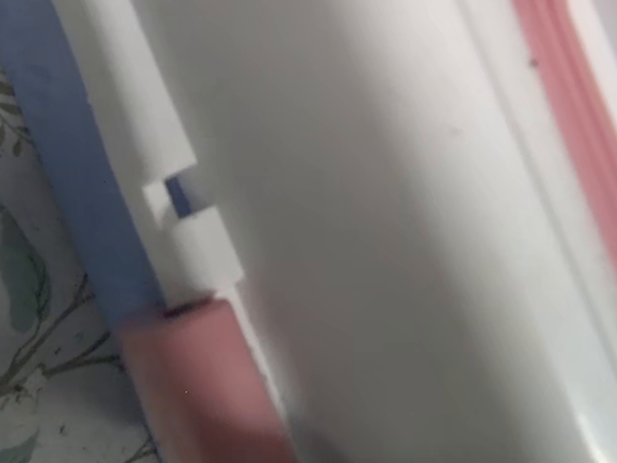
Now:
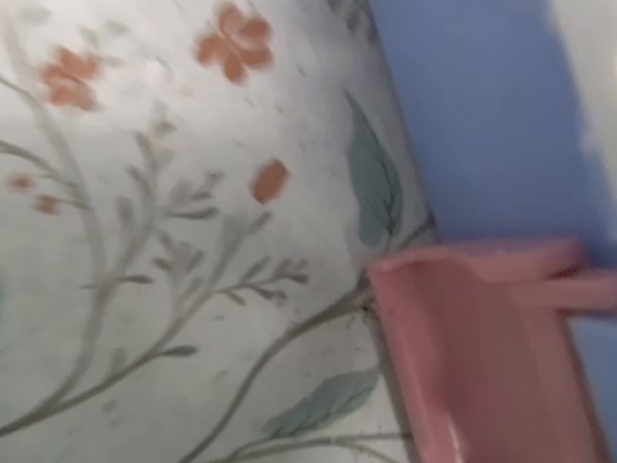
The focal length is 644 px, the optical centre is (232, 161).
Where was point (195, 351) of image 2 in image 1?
out of view
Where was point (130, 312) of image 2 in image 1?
out of view
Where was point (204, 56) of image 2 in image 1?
out of view
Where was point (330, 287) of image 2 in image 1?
out of view
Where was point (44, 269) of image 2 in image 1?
out of view
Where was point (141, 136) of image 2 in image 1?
out of view
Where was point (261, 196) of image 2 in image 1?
out of view
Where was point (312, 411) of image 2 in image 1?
out of view
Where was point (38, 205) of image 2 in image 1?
out of view
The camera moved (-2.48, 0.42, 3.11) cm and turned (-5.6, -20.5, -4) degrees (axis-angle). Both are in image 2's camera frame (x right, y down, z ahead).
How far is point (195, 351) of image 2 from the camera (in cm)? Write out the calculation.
In image 1: out of view, so can't triangulate
Estimated depth ≈ 13.2 cm
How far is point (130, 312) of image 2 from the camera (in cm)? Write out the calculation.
In image 1: out of view, so can't triangulate
Estimated depth ≈ 13.1 cm
